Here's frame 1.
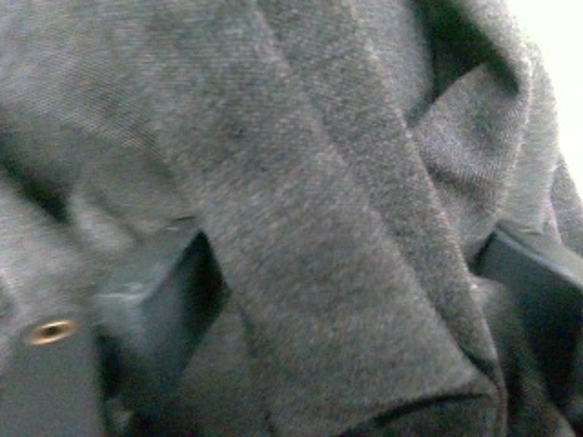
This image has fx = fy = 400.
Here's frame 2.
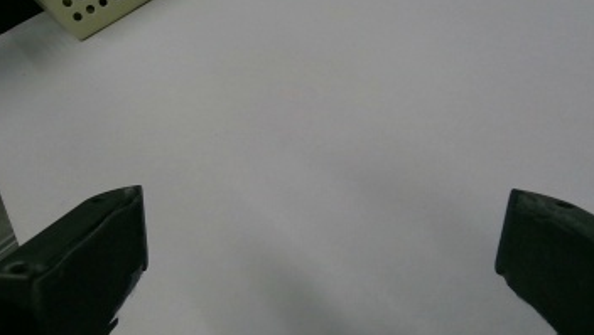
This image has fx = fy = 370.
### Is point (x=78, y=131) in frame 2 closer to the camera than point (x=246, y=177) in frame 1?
no

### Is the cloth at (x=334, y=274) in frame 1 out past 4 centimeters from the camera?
yes

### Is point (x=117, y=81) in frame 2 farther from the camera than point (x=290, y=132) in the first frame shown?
yes

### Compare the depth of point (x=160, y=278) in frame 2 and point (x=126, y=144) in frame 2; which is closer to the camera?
point (x=160, y=278) in frame 2

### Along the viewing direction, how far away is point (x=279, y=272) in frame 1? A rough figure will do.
7 centimeters

